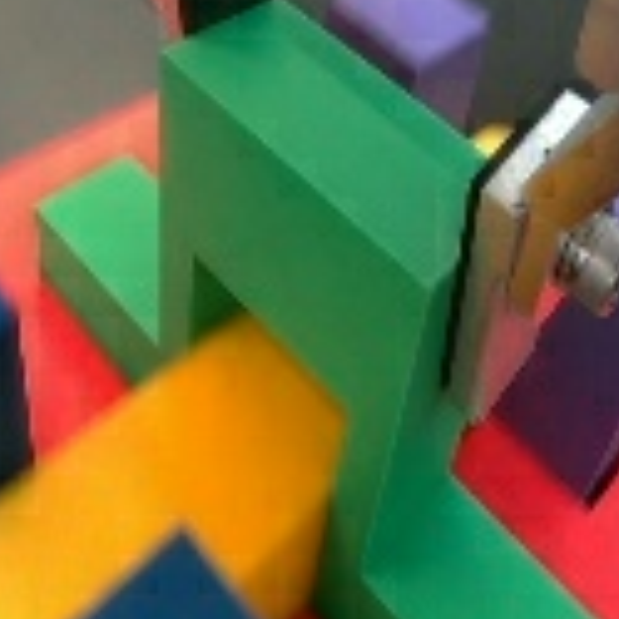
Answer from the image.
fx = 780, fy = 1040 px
Depth-wise, which is further back, the point at x=522, y=259 or the point at x=264, y=423?
Between the point at x=522, y=259 and the point at x=264, y=423, the one lying at greater depth is the point at x=264, y=423.
Depth-wise, which is further back, the point at x=66, y=487 or the point at x=56, y=101?
Between the point at x=66, y=487 and the point at x=56, y=101, the one lying at greater depth is the point at x=56, y=101.
Depth-wise, which is further back, the point at x=502, y=66 or the point at x=195, y=562?
Between the point at x=502, y=66 and the point at x=195, y=562, the one lying at greater depth is the point at x=502, y=66.
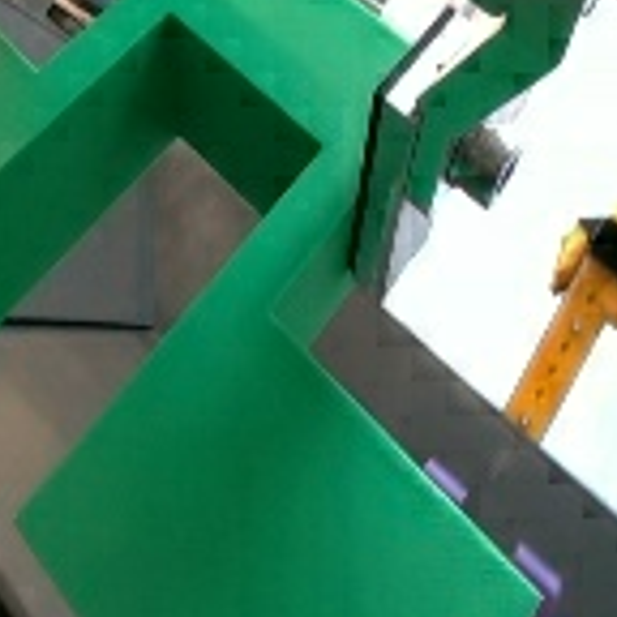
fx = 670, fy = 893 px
Depth-wise, which is further back, the point at x=584, y=379 or the point at x=452, y=134?
Between the point at x=584, y=379 and the point at x=452, y=134, the one lying at greater depth is the point at x=584, y=379.
Depth-wise, which is further back, the point at x=10, y=602 or the point at x=36, y=122?
Between the point at x=10, y=602 and the point at x=36, y=122, the one lying at greater depth is the point at x=10, y=602.
Depth-wise, which is further back, the point at x=143, y=57 or the point at x=319, y=460?
Between the point at x=143, y=57 and the point at x=319, y=460, the one lying at greater depth is the point at x=143, y=57.
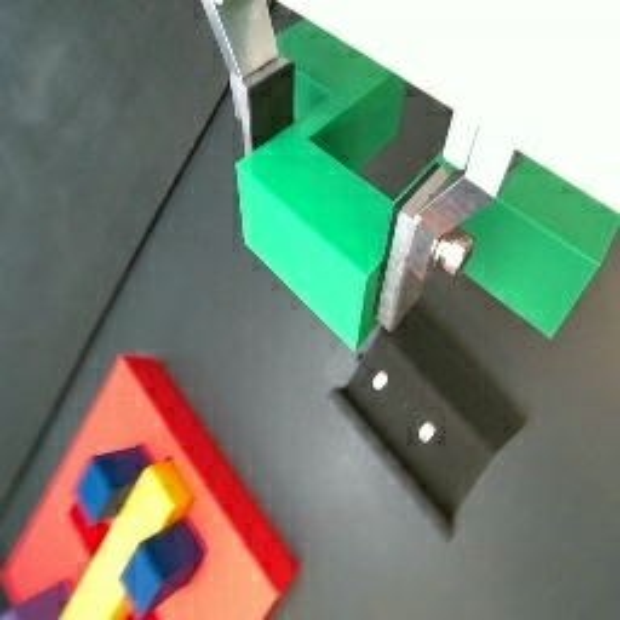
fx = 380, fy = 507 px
Depth-wise, which is further back, the point at x=47, y=52 or the point at x=485, y=163?
Between the point at x=47, y=52 and the point at x=485, y=163, the one lying at greater depth is the point at x=47, y=52.
Depth-wise, which is further back, the point at x=110, y=383 or the point at x=37, y=456?
Between the point at x=110, y=383 and the point at x=37, y=456, the one lying at greater depth is the point at x=37, y=456.
Depth-wise, which is further back, the point at x=463, y=349 or the point at x=490, y=148?
Between the point at x=463, y=349 and the point at x=490, y=148, the one lying at greater depth is the point at x=463, y=349.
